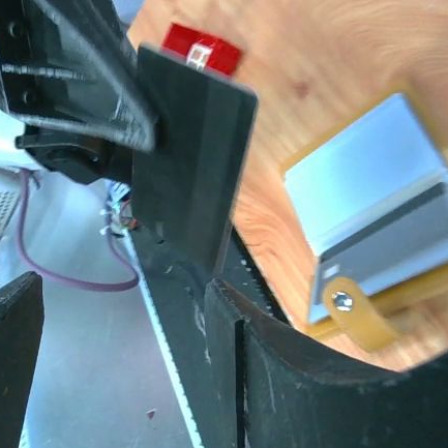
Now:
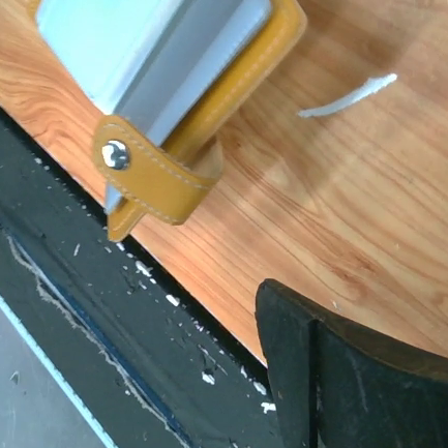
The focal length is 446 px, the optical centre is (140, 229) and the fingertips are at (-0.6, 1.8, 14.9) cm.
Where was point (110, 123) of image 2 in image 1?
[343, 282]
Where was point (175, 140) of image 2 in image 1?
[377, 298]
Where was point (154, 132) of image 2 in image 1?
[362, 285]
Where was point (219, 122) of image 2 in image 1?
[415, 300]
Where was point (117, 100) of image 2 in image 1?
[328, 248]
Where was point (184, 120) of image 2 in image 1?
[388, 289]
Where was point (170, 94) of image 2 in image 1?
[381, 268]
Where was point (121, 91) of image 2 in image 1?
[334, 244]
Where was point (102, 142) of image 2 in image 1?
[334, 291]
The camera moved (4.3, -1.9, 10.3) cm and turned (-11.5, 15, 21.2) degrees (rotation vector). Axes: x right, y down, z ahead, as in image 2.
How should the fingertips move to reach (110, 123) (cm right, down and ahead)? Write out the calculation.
In image 1: (343, 282)
Lens distortion: small
Corrected for the turn = (343, 282) rotated by (11.5, -15, -21.2) degrees = (207, 142)
Disparity in x = 207 − 110 = 97 px
Pixels from centre = 207 − 140 = 67 px
Depth = (focal length × move right − pixels from centre × move ahead) / disparity = (446 × 4.3 − 67 × 10.3) / 97 = (1917.8 − 690.1) / 97 = 1227.7 / 97 = 12.7 cm
Right of the camera = (x − centre x) × depth / focal length = (110 − 140) × 12.7 / 446 = -0.9 cm
Down from the camera = (y − centre y) × depth / focal length = (123 − 229) × 12.7 / 446 = -3.0 cm
Offset = (right, down, depth) − fingertips = (-0.9, -3.0, 12.7) − (-0.6, 1.8, 14.9) = (-0.3, -4.8, -2.2) cm
Between the fingers? no
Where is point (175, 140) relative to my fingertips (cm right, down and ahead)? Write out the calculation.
In image 1: (377, 298)
Lens distortion: small
Corrected for the turn = (377, 298) rotated by (11.5, -15, -21.2) degrees = (238, 145)
Disparity in x = 238 − 175 = 63 px
Pixels from centre = 238 − 140 = 98 px
Depth = (focal length × move right − pixels from centre × move ahead) / disparity = (446 × 4.3 − 98 × 10.3) / 63 = (1917.8 − 1009.4) / 63 = 908.4 / 63 = 14.4 cm
Right of the camera = (x − centre x) × depth / focal length = (175 − 140) × 14.4 / 446 = 1.1 cm
Down from the camera = (y − centre y) × depth / focal length = (140 − 229) × 14.4 / 446 = -2.9 cm
Offset = (right, down, depth) − fingertips = (1.1, -2.9, 14.4) − (-0.6, 1.8, 14.9) = (1.7, -4.7, -0.5) cm
Between the fingers? no
